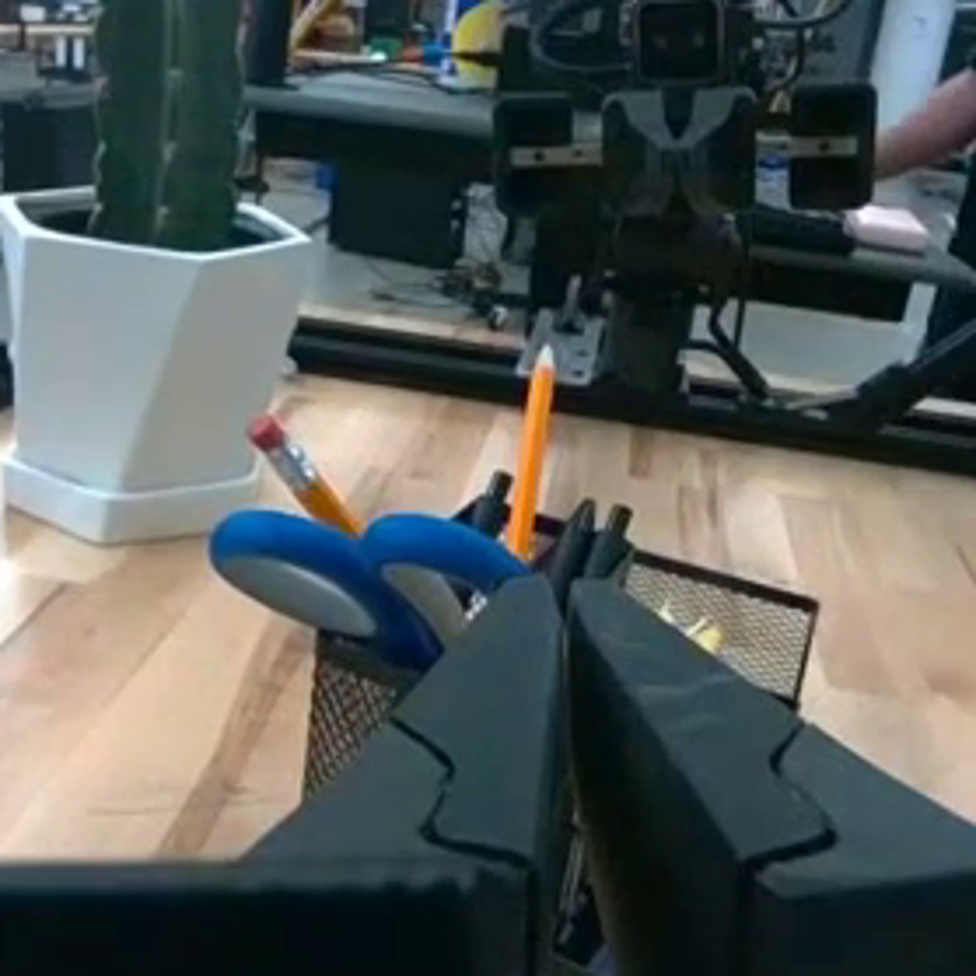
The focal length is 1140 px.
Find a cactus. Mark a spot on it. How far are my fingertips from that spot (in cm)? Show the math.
Where the fingertips would meet: pixel (566, 627), depth ≈ 11.0 cm
Cactus: pixel (152, 33), depth ≈ 46.4 cm
Ahead = object depth - fingertip depth = 46.4 - 11.0 = 35.4 cm
Right of the fingertips ≈ -13.7 cm
Down from the fingertips ≈ -18.2 cm
Distance = √(ahead² + right² + down²) = √(35.4² + (-13.7)² + (-18.2)²) = 42.1 cm
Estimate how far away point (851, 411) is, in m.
0.60
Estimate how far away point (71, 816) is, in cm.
29.4
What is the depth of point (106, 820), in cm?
29.4
